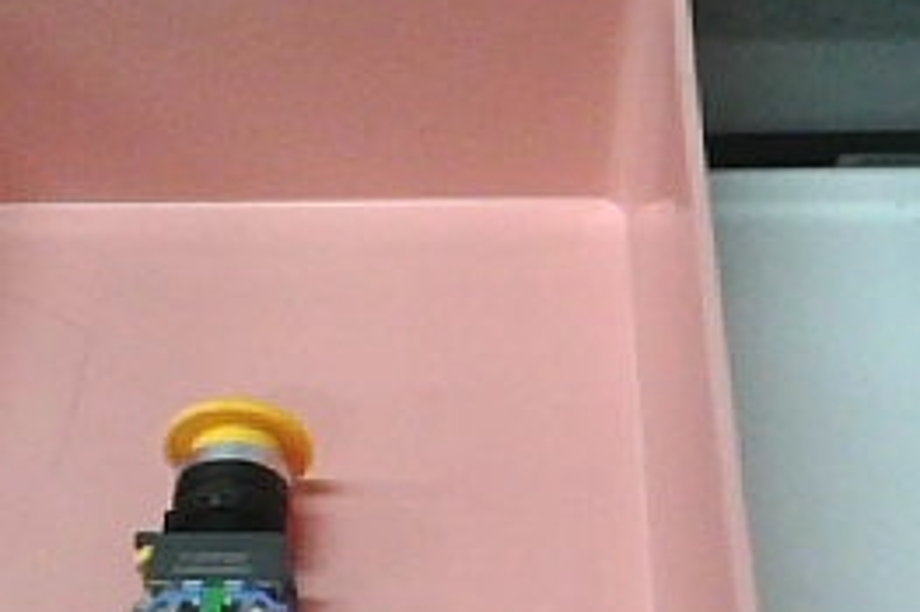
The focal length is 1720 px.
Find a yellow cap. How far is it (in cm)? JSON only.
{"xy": [218, 421], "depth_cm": 43.6}
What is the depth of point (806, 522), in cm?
45.1
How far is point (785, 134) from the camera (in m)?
0.548
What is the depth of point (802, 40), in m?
0.518
